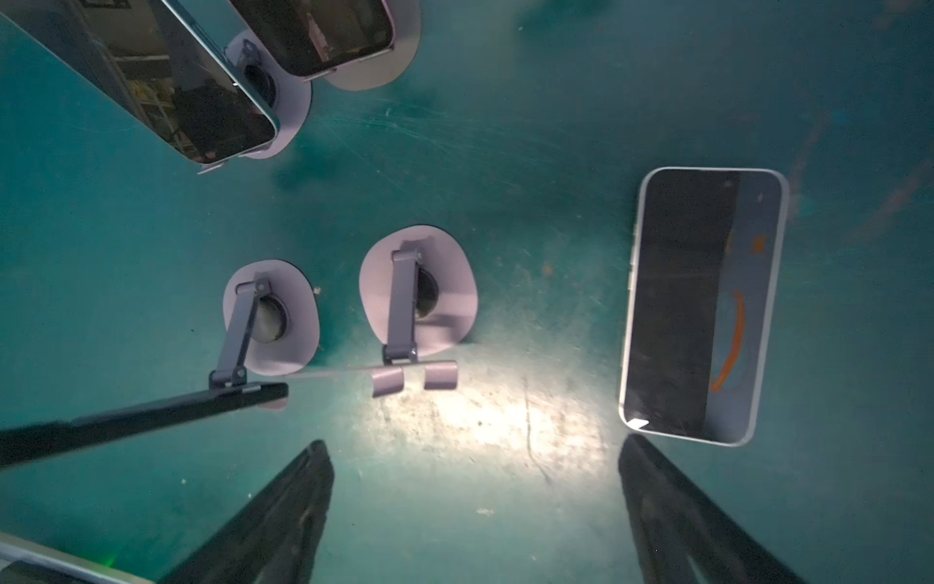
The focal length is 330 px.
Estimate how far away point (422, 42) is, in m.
0.217
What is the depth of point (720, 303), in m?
0.188
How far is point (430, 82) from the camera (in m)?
0.217
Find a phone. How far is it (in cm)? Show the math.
Location: (711, 215)
Opposite edges: (680, 436), (718, 168)
Size in the image = √((718 - 680)² + (436 - 168)²) = 271 px
Physical size ≈ 14.8 cm
Distance from the camera = focal length · physical size / size in the image = 330 · 14.8 / 271 = 18.0 cm
